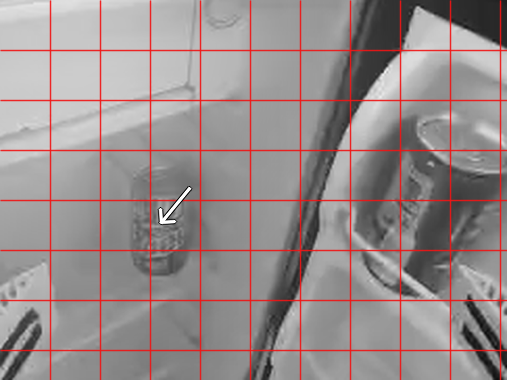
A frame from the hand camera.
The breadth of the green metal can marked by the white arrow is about 6.4 centimetres.
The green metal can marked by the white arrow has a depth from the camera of 50.8 centimetres.
